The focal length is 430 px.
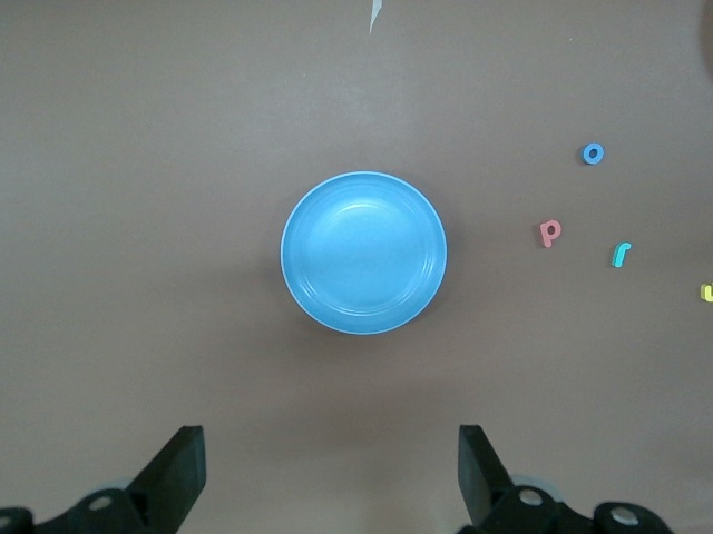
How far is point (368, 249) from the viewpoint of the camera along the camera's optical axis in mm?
530

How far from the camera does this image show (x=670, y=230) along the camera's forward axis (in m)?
0.55

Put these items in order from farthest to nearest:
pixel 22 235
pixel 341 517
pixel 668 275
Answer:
pixel 341 517
pixel 668 275
pixel 22 235

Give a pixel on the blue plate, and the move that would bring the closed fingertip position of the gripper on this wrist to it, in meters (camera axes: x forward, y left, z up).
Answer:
(362,253), offset (0.366, -0.014, 0.085)

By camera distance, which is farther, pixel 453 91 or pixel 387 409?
pixel 387 409

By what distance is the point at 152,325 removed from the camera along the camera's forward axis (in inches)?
21.40

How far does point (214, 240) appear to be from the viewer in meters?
0.52

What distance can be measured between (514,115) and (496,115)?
0.85 inches

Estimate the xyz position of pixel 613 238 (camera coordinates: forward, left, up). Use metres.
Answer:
(0.552, -0.326, 0.043)

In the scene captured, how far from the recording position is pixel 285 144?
1.654 feet

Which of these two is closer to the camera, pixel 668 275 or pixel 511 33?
pixel 511 33

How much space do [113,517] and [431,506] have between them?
623 millimetres

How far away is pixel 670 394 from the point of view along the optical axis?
60.7 cm

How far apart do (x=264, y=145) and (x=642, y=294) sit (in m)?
0.52

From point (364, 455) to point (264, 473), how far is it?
0.14 metres

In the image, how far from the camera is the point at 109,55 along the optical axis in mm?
473

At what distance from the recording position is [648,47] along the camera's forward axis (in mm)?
501

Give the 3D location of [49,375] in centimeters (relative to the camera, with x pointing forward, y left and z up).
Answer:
(55.1, 40.0, -13.4)
